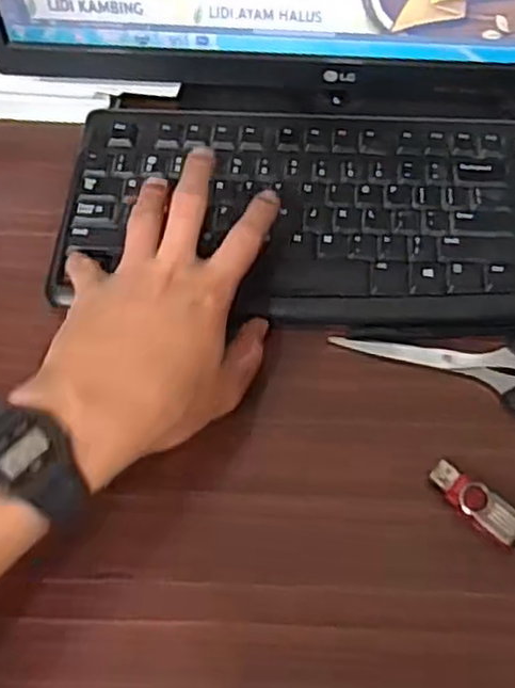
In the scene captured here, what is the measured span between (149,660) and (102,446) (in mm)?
112

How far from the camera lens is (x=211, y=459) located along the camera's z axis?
41.8 cm

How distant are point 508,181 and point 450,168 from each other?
4.0cm

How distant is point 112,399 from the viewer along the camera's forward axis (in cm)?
35.2

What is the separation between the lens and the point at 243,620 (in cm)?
39.2

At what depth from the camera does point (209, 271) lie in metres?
0.400

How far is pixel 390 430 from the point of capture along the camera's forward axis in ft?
1.361

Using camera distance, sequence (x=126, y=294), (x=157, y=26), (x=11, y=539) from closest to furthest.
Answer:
(x=11, y=539) < (x=126, y=294) < (x=157, y=26)

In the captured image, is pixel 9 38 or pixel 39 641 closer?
pixel 39 641

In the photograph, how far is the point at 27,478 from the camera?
1.086ft

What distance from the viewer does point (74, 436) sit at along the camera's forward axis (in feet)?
1.117

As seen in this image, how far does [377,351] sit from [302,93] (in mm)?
218

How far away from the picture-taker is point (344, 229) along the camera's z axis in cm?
46.6

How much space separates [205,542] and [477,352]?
0.612 feet

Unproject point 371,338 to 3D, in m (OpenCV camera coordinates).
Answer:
(0.070, -0.004, 0.454)

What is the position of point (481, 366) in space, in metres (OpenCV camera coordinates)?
(0.133, 0.013, 0.439)

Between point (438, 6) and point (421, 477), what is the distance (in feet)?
0.873

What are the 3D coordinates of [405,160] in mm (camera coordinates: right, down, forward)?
(99, -123, 482)

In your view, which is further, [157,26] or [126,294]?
[157,26]

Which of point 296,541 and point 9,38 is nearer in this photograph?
point 296,541

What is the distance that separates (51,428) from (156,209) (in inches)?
5.74

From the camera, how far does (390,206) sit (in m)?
0.470

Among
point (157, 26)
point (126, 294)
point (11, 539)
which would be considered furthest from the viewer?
point (157, 26)
